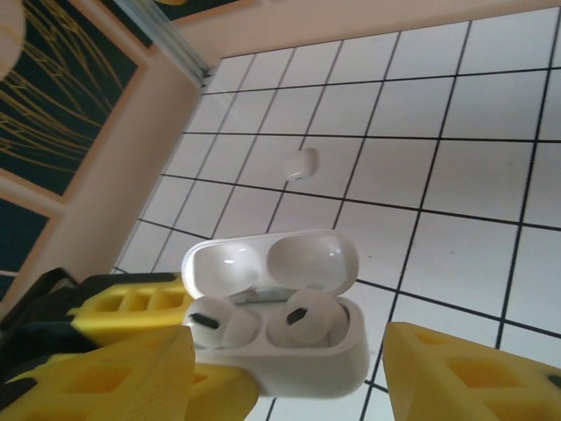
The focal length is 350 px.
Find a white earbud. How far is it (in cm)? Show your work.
Pixel: (221, 324)
Edges: (185, 318), (258, 329)
Size in pixels = sqrt((258 - 185)**2 + (329 - 318)**2) = 74 px
Physical size ~ 2.2 cm
Depth = focal length * physical size / size in pixels = 350 * 2.2 / 74 = 10.4 cm
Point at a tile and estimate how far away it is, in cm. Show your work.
Pixel: (392, 168)
Edges: (357, 164), (427, 174)
Size in pixels = sqrt((427 - 357)**2 + (174 - 164)**2) = 71 px
Physical size ~ 9.1 cm
Depth = focal length * physical size / size in pixels = 350 * 9.1 / 71 = 44.9 cm
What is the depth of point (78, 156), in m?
0.643
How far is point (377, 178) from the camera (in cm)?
45.2
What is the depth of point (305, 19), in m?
0.596
